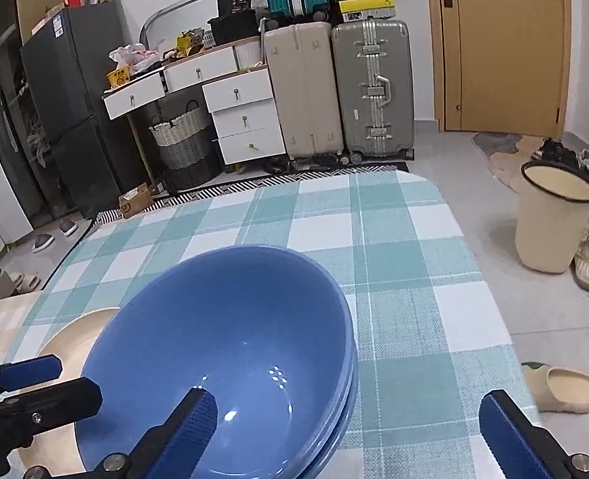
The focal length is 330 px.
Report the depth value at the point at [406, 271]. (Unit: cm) It's roughly 36.0 centimetres from the lens.
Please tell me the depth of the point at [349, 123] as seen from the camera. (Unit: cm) The camera is 178.8 centimetres from the point at [349, 123].
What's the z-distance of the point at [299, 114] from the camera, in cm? It's 181.0 centimetres away.
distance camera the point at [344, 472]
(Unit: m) Its depth is about 0.201 metres.
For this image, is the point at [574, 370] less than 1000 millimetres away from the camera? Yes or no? yes
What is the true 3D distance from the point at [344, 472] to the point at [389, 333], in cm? Close to 13.9 centimetres.
